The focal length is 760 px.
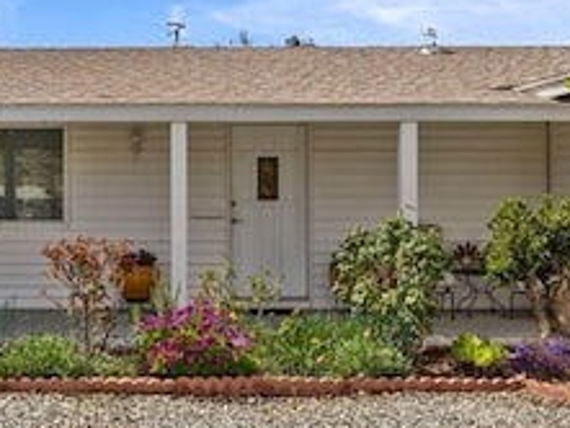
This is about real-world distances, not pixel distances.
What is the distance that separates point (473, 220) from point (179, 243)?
404 centimetres

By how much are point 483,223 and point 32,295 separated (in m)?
5.57

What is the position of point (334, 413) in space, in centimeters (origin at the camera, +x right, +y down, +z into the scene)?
(31, 140, 558)

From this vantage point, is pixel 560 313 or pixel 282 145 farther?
pixel 282 145

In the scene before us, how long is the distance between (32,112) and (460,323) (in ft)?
17.0

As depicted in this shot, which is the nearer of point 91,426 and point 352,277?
point 91,426

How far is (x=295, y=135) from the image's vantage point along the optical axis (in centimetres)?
958

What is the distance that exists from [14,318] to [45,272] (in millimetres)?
820

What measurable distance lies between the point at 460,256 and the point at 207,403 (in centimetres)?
437

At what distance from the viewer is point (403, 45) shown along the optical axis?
1247 cm

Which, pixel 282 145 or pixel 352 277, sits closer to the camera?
pixel 352 277

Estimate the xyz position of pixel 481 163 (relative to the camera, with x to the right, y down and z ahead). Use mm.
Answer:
(2305, -630, 9885)

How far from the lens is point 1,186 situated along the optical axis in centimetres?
883

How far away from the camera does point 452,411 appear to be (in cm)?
576

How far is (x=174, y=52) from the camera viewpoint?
11547mm

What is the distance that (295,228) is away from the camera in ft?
31.6

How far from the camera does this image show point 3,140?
28.8 ft

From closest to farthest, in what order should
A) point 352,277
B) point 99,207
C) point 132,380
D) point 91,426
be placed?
1. point 91,426
2. point 132,380
3. point 352,277
4. point 99,207

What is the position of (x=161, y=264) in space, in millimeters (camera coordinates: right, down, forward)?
(-1542, 612, 9264)

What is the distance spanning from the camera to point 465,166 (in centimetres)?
986

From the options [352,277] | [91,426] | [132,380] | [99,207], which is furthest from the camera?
[99,207]

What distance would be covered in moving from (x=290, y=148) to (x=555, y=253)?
3.35 metres

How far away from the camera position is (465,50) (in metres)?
12.2
